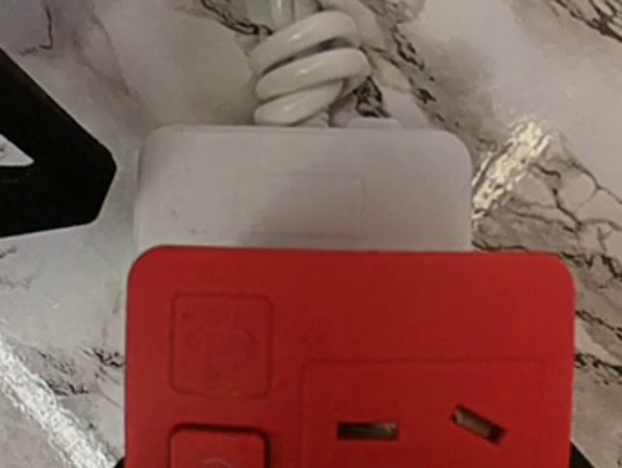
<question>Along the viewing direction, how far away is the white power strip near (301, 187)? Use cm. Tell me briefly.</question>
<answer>It's about 13.9 centimeters away.</answer>
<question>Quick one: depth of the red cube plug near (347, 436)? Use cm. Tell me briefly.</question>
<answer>I'd estimate 7.6 centimeters.</answer>
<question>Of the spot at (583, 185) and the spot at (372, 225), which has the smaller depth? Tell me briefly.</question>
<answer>The spot at (372, 225) is closer to the camera.</answer>
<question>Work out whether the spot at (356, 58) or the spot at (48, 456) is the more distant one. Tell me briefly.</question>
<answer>The spot at (48, 456) is farther.</answer>
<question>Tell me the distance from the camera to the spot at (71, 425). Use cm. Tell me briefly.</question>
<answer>Somewhere near 16.9 centimeters.</answer>
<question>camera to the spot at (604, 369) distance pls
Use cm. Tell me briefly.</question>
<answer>That's 16.0 centimeters.</answer>
